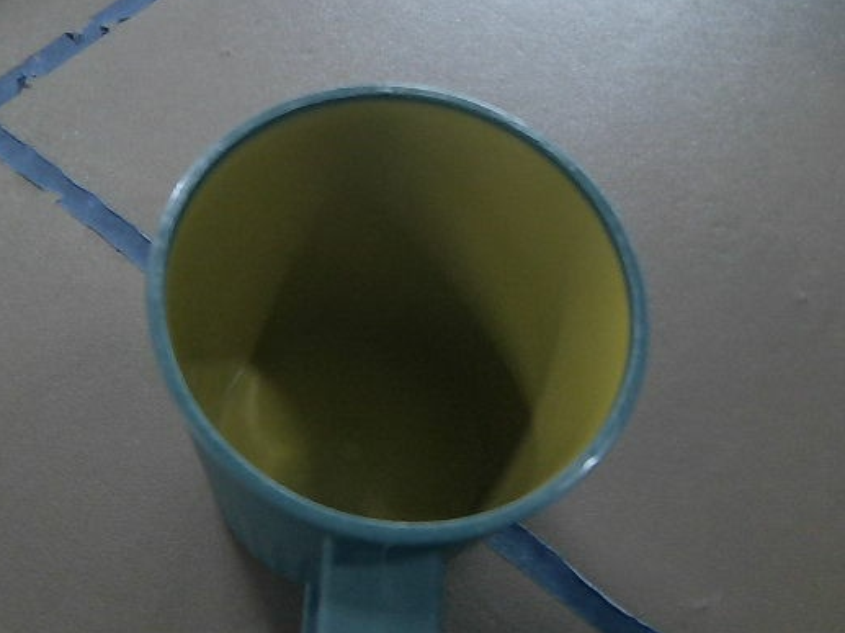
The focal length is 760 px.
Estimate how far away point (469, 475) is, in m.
0.20
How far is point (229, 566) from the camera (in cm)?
18.8
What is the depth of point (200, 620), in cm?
18.1
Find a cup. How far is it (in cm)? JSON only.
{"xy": [461, 409], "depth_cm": 20.8}
